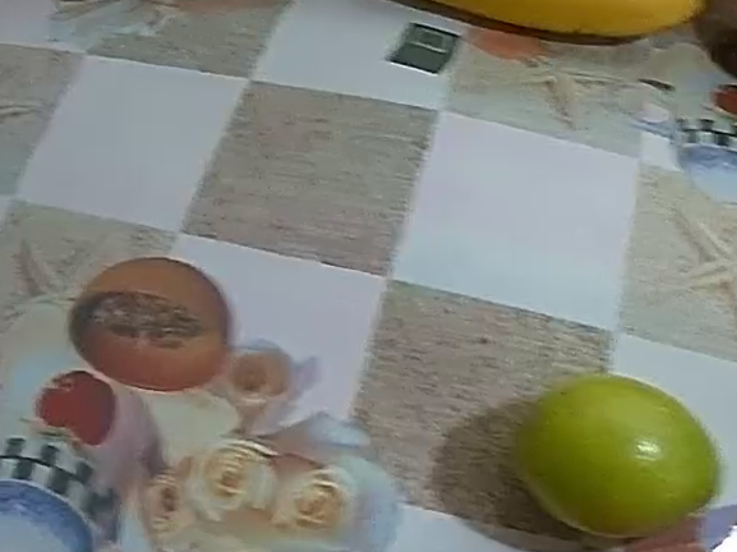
1. How wide do my fingers need to spread to hold the green fruit at (611, 455)? Use cm. Roughly is fine.
4 centimeters wide.
